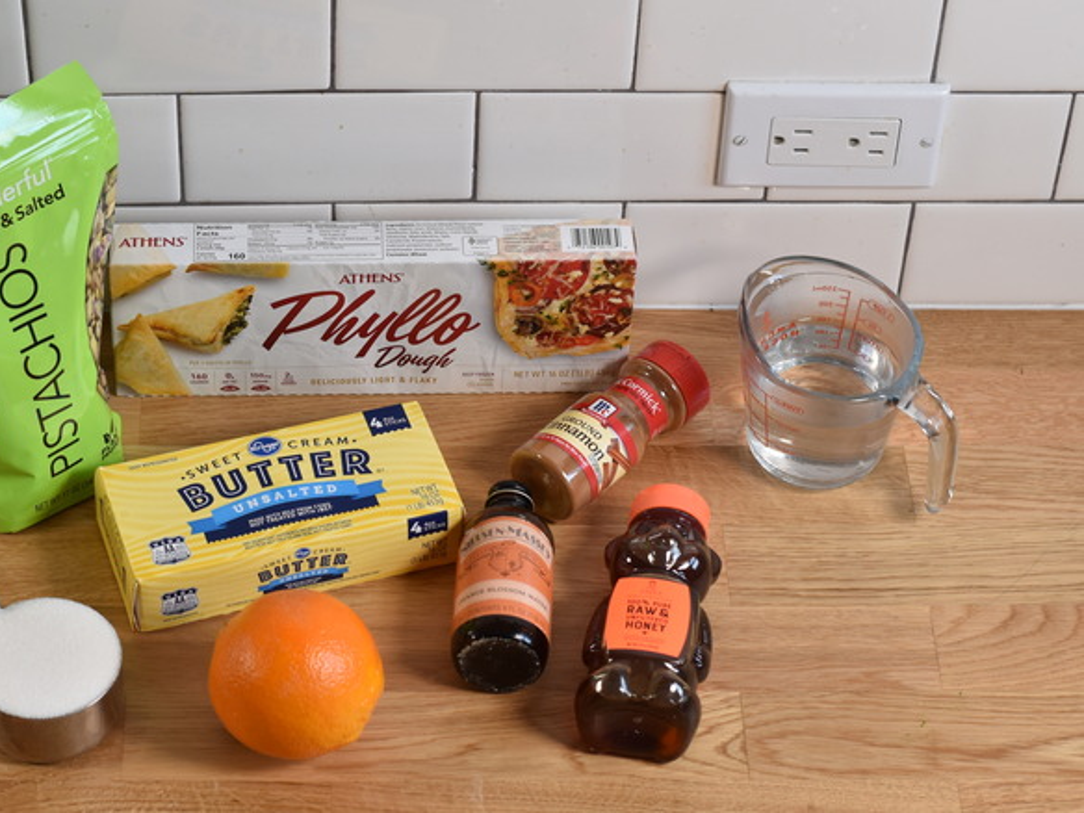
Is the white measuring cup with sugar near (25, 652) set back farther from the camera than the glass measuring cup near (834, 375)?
No
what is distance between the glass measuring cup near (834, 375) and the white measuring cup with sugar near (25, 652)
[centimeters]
Best guess: 41.5 centimeters.
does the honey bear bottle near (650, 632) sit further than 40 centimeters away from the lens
Yes
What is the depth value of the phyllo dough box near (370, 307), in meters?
Somewhere near 1.184 meters.
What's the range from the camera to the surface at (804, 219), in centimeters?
Maybe 124.0 centimeters.
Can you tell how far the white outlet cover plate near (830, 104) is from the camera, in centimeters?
It's 119.4 centimeters away.
